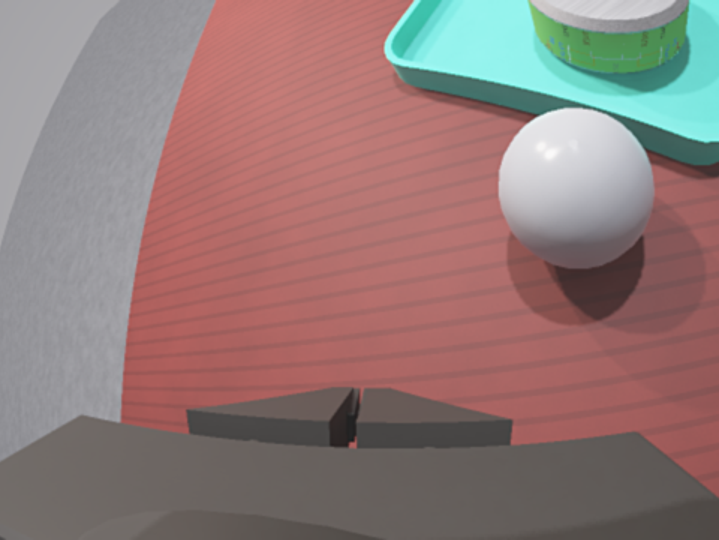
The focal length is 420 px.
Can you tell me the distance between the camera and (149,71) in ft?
7.293

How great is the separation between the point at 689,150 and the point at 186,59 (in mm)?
2393

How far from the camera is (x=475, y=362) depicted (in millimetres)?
161

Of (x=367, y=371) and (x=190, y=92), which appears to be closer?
(x=367, y=371)

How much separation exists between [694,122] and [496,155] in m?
0.097

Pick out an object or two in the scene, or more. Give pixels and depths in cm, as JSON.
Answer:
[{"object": "ball", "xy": [575, 188], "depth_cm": 10.9}, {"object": "tray", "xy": [520, 54], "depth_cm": 19.1}]

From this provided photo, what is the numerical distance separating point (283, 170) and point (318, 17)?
148mm

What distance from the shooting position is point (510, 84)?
17.1 centimetres

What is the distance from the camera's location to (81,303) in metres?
1.701

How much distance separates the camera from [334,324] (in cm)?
19.8

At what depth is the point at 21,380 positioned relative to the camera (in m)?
1.946

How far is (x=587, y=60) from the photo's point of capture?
0.160m

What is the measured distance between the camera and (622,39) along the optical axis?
0.138 metres

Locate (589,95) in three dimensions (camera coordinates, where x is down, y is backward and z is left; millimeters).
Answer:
(-83, -166, -107)

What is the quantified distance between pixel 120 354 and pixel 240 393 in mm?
1485

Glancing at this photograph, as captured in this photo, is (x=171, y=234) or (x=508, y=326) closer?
(x=508, y=326)

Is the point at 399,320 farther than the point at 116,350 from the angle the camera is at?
No

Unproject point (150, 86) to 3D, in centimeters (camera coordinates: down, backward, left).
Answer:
(-105.4, -210.2, 122.8)
